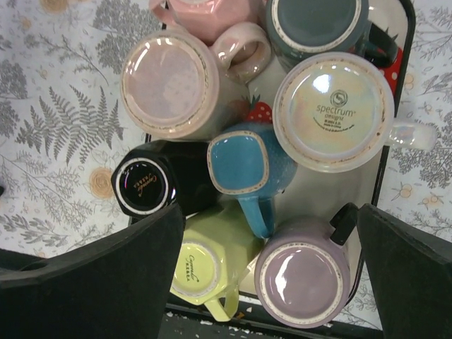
> If the robot clears objects from left to right in the image, which does it pick first, the pink mug @ x=207, y=17 or the dark mug @ x=315, y=27?
the pink mug
> In standard image coordinates, where y grows downward, which of the blue mug @ x=252, y=167 or the purple mug @ x=302, y=279 has the smaller y value?
the blue mug
> From this camera angle, which side of the dark mug @ x=315, y=27 should you avoid searching to find the pink mug @ x=207, y=17: right or left?
right
> If the purple mug @ x=302, y=279 gets towed away from the middle of the image, which side goes first, left or right?
right
